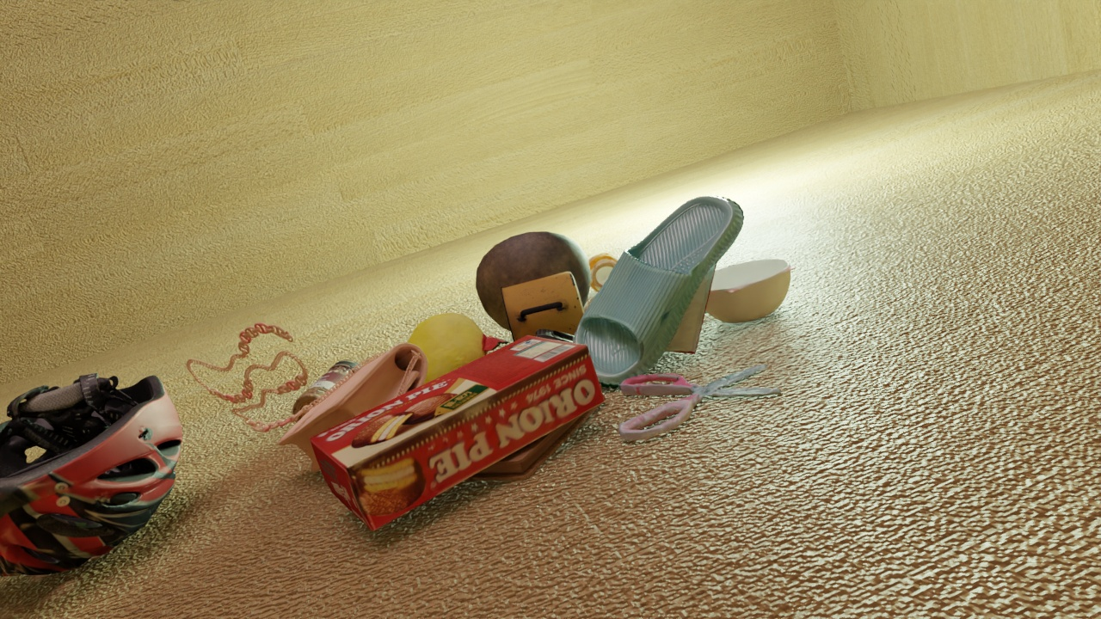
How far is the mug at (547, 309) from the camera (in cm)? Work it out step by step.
Edges: (508, 319), (581, 300)
True span ≈ 9.5 cm
Span in pixels = √((581 − 508)² + (319 − 300)²) = 75 px
Focal length ≈ 790 px
Distance from the camera = focal length × true span / span in pixels = 790 × 9.5 / 75 = 100.1 cm
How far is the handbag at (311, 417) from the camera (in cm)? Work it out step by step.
Edges: (185, 366), (427, 366)
True span ≈ 24.2 cm
Span in pixels = 427 − 185 = 242 px
Distance from the camera = focal length × true span / span in pixels = 790 × 24.2 / 242 = 79.0 cm
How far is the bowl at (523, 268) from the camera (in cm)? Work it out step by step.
Edges: (478, 297), (586, 258)
True span ≈ 15.9 cm
Span in pixels = √((586 − 478)² + (297 − 258)²) = 115 px
Distance from the camera = focal length × true span / span in pixels = 790 × 15.9 / 115 = 109.2 cm
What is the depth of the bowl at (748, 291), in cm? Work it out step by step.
Edges: (708, 299), (790, 284)
True span ≈ 9.7 cm
Span in pixels = √((790 − 708)² + (299 − 284)²) = 83 px
Distance from the camera = focal length × true span / span in pixels = 790 × 9.7 / 83 = 92.3 cm
